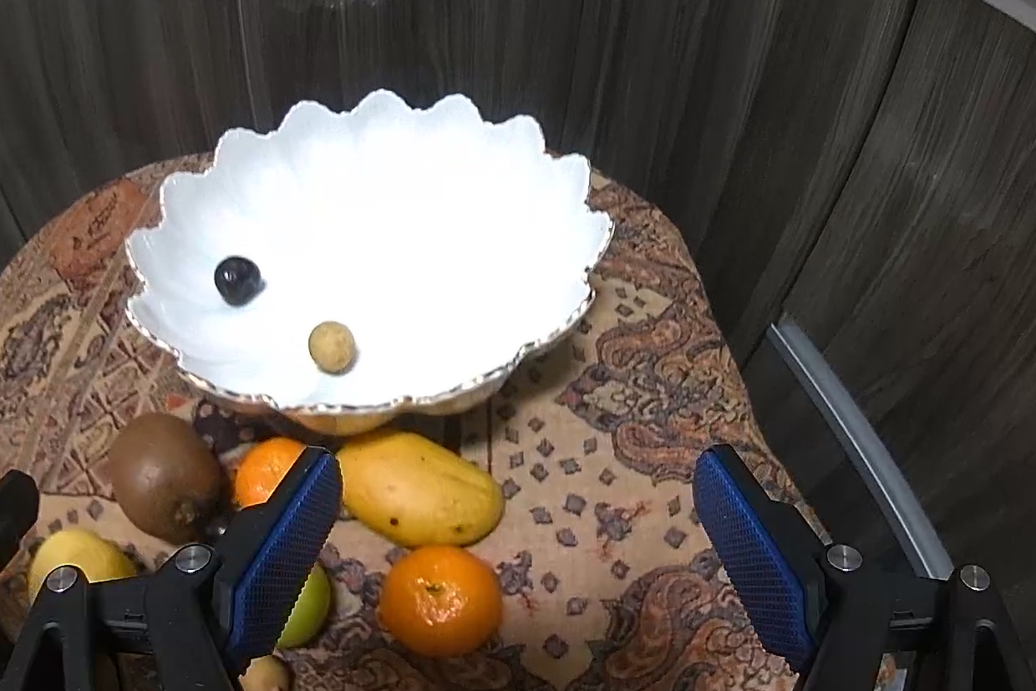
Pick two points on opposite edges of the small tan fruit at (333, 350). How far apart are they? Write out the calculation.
Actual size ≈ 2.9 cm
Opposite edges: (325, 321), (340, 374)
Size in pixels = sqrt((340 - 325)^2 + (374 - 321)^2) = 55 px
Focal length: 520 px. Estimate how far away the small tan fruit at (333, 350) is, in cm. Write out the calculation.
Distance = focal length * actual size / size in pixels = 520 * 2.9 / 55 = 27.4 cm
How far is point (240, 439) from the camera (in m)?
0.239
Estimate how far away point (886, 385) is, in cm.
31.0
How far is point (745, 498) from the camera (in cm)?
8.7
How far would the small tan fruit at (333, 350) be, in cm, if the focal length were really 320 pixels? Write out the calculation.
Distance = focal length * actual size / size in pixels = 320 * 2.9 / 55 = 16.9 cm
